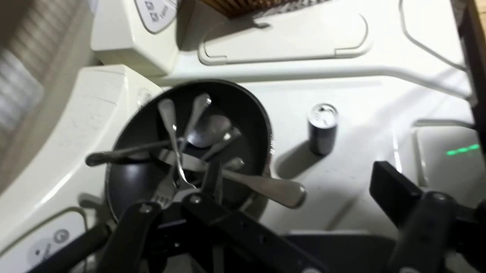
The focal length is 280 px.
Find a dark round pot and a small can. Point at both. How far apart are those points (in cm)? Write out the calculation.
Dark round pot: at (249, 114), depth: about 32.6 cm
Small can: at (322, 131), depth: about 34.8 cm
Difference in the image plane: about 9.4 cm
Depth difference = 34.8 - 32.6 = 2.2 cm
Distance = sqrt(difference in the image plane^2 + depth difference^2) = sqrt(9.4^2 + 2.2^2) = 9.7 cm
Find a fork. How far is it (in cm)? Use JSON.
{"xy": [164, 193], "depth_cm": 32.5}
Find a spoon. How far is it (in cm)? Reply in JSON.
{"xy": [209, 131], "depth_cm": 34.4}
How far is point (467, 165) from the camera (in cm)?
38.9
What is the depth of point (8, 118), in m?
0.610
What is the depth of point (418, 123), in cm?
41.8
